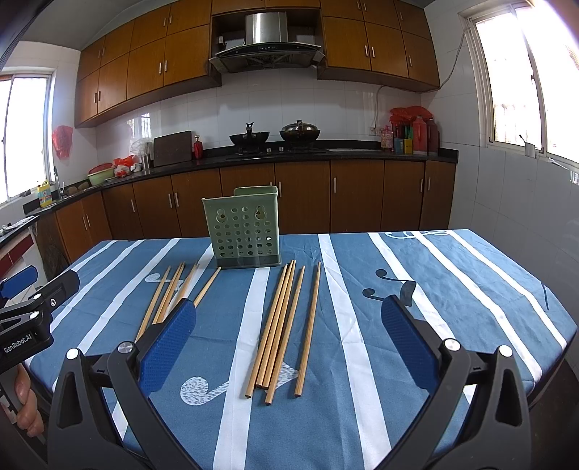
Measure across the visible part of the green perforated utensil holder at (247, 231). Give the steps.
Actual size: about 13.0 cm
Edges: (208, 232), (278, 225)
Apparent size = sqrt((278 - 208)^2 + (232 - 225)^2) = 70 px
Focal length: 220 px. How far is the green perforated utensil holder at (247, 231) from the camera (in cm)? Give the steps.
Depth = focal length * actual size / apparent size = 220 * 13.0 / 70 = 40.9 cm
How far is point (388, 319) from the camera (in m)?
0.101
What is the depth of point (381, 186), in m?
1.536
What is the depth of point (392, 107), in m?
1.799
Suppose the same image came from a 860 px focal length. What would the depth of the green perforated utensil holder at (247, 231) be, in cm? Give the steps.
Depth = focal length * actual size / apparent size = 860 * 13.0 / 70 = 159.7 cm
